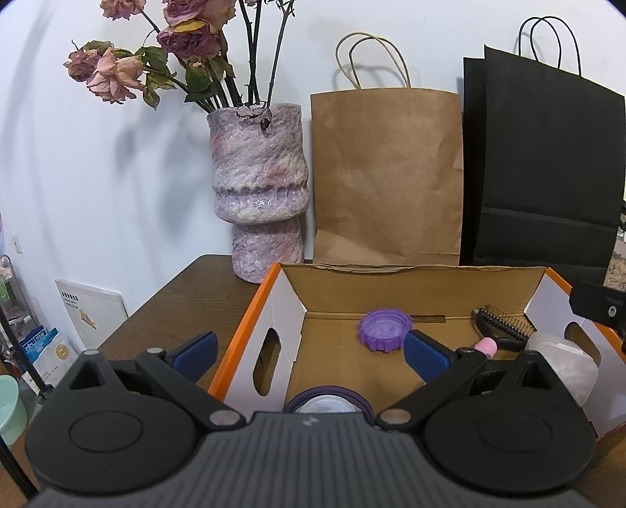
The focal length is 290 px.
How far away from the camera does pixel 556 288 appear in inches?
9.81

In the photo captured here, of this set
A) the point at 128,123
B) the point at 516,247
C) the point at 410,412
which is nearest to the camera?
the point at 410,412

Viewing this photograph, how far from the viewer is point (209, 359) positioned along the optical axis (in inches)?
4.97

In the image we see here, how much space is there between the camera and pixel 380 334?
0.890 feet

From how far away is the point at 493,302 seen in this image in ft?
0.983

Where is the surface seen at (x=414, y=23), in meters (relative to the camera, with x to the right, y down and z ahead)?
(0.151, -0.350, 0.303)

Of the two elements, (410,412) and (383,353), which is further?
(383,353)

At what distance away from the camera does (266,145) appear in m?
0.322

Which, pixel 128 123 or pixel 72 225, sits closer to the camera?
pixel 128 123

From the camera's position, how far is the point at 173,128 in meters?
0.457

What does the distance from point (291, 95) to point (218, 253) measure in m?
0.320

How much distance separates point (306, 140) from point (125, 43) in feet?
1.548

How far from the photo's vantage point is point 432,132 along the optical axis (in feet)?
1.057

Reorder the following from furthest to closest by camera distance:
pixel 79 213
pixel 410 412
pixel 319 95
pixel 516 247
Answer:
pixel 79 213, pixel 319 95, pixel 516 247, pixel 410 412

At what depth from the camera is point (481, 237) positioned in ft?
1.022

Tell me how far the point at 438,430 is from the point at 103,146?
0.739 m

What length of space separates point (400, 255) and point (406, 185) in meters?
0.093

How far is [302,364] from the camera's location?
0.870 feet

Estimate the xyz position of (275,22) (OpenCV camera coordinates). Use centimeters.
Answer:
(-5.7, -37.6, 34.3)

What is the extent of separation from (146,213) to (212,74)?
14.75 inches

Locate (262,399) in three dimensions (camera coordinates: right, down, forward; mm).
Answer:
(-36, 100, 193)

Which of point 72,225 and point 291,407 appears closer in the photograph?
point 291,407

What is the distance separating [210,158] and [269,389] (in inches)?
16.06
